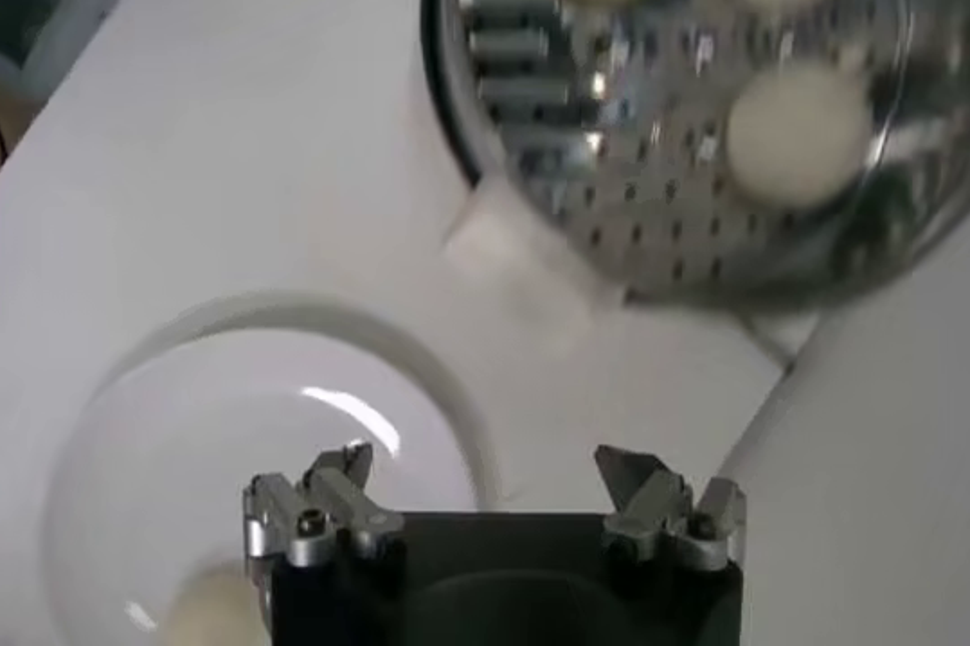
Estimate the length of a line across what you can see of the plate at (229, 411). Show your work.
True span ≈ 29.8 cm
Edges: (43, 544), (420, 388)
Span in pixels = sqrt((420 - 43)^2 + (544 - 388)^2) = 408 px
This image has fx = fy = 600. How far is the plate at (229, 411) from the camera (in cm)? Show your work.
Distance from the camera = focal length * true span / span in pixels = 600 * 29.8 / 408 = 43.8 cm
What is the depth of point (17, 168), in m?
0.407
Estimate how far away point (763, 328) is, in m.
0.516
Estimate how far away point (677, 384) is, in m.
0.518
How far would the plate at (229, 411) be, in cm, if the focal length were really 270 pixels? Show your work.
Distance from the camera = focal length * true span / span in pixels = 270 * 29.8 / 408 = 19.7 cm
